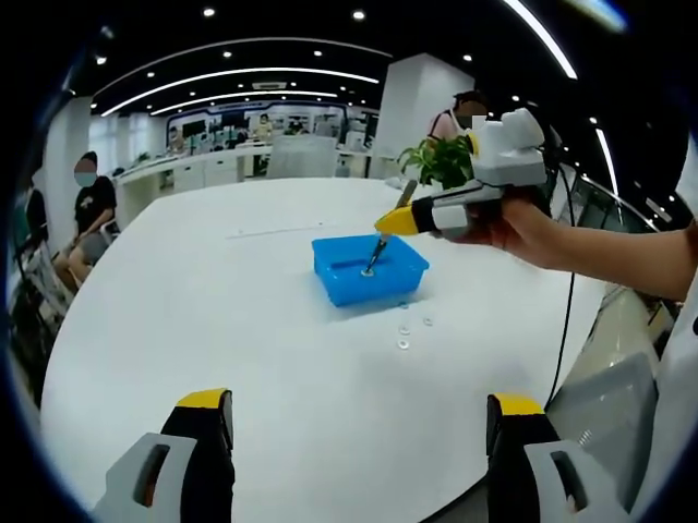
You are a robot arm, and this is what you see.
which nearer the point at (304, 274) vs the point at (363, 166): the point at (304, 274)
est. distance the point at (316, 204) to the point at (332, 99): 572.2 centimetres
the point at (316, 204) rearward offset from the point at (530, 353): 38.9 centimetres
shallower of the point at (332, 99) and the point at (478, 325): the point at (478, 325)
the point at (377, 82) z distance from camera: 363.0 centimetres
